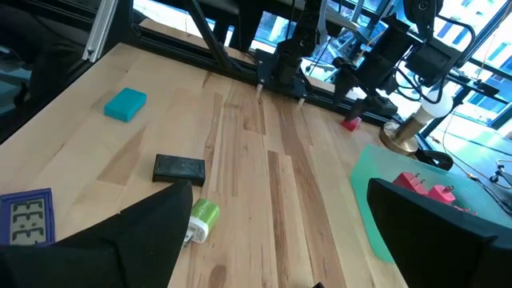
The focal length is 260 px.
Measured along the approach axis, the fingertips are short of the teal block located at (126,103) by 278 millimetres.
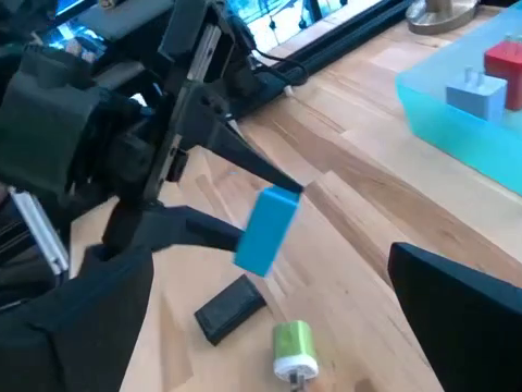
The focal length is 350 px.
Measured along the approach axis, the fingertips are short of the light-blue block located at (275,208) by 41 millimetres.
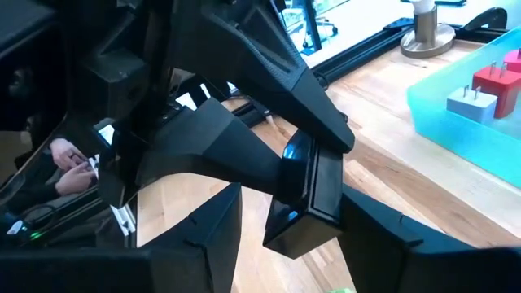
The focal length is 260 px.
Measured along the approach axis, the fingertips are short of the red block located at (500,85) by 243 millimetres.
